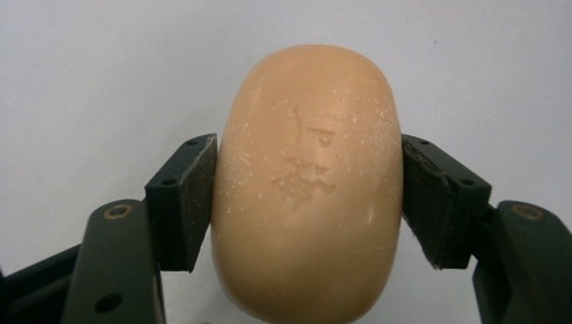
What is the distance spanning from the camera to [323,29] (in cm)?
16.9

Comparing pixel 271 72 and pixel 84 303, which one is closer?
pixel 84 303

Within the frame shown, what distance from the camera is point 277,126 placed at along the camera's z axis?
0.084m

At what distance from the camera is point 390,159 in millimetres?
87

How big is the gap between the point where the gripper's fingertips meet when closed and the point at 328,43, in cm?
8.9

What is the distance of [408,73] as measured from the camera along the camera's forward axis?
0.163m

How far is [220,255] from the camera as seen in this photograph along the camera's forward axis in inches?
3.31

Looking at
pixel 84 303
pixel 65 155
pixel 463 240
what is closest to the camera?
pixel 84 303

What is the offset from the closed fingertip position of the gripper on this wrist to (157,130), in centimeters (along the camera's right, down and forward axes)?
(-7.4, -1.2, 4.8)

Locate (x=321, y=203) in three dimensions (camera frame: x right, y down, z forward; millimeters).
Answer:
(9, 11, 76)

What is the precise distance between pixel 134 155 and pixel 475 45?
7.85 inches

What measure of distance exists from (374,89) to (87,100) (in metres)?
0.153

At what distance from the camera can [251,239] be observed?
0.254 feet

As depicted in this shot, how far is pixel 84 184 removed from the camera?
5.87 inches

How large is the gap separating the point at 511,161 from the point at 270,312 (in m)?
0.149

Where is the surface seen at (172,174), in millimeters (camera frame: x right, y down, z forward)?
(-30, 3, 76)

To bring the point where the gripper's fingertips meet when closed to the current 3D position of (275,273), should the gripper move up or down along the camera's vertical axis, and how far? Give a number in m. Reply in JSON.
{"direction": "down", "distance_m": 0.033}

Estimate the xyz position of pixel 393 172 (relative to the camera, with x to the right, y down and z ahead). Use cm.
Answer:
(3.2, 0.3, 8.7)

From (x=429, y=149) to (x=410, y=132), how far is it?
0.224ft

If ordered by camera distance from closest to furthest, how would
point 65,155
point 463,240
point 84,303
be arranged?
point 84,303
point 463,240
point 65,155

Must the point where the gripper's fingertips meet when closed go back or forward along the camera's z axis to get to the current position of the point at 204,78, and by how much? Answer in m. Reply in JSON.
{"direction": "forward", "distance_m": 0.055}

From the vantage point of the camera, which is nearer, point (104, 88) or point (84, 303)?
point (84, 303)

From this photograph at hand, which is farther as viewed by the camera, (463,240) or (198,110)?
(198,110)

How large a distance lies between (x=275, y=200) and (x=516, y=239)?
0.053 meters

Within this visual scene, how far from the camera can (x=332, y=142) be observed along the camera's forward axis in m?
0.080

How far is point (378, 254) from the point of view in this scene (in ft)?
0.264

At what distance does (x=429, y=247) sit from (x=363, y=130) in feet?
0.124
